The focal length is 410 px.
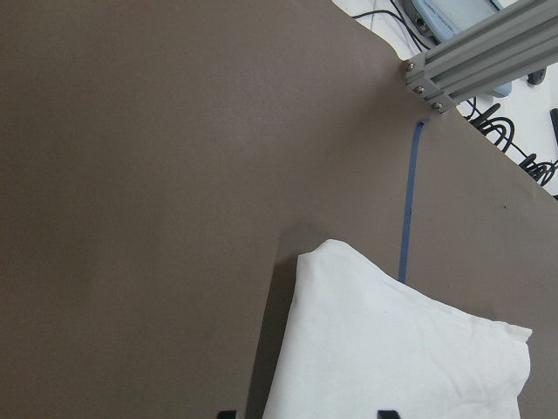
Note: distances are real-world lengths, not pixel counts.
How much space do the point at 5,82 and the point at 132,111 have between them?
0.07m

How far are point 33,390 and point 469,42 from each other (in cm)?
41.3

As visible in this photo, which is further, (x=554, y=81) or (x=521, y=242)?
(x=554, y=81)

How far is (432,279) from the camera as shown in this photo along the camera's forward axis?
0.39m

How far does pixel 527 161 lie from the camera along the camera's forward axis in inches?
26.61

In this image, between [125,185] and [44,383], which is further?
[125,185]

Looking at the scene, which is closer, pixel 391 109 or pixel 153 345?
pixel 153 345

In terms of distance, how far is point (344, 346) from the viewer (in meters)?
0.29

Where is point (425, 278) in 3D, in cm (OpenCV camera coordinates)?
(14.1, 6.3, 38.9)

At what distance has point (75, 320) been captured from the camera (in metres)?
0.21

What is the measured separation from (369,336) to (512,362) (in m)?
0.24

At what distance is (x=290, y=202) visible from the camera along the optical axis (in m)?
0.31

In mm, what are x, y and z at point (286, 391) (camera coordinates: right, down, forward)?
(4, 113, 256)

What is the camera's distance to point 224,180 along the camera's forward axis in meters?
0.28

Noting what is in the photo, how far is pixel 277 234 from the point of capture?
0.965ft

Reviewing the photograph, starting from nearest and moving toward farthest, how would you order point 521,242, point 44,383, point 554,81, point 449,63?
point 44,383 < point 449,63 < point 521,242 < point 554,81

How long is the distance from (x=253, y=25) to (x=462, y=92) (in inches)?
9.16

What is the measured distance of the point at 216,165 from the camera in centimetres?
27.4

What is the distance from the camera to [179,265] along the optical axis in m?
0.24

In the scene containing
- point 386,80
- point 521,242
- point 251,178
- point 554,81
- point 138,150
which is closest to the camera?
point 138,150

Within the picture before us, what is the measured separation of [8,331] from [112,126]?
0.395 feet

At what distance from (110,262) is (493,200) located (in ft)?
1.49

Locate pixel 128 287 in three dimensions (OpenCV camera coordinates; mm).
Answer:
(-84, 42, 225)
